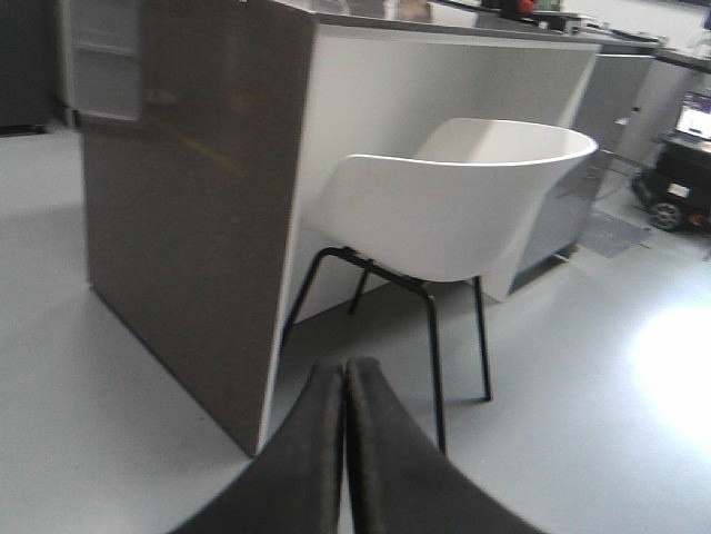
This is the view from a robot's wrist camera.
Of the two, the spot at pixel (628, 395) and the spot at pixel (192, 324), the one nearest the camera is the spot at pixel (192, 324).
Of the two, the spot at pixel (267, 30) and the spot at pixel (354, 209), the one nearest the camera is the spot at pixel (267, 30).
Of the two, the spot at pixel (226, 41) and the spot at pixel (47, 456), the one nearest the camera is the spot at pixel (226, 41).
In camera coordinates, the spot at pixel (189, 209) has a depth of 117 centimetres.
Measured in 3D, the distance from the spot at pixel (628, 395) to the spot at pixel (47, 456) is 158 centimetres.
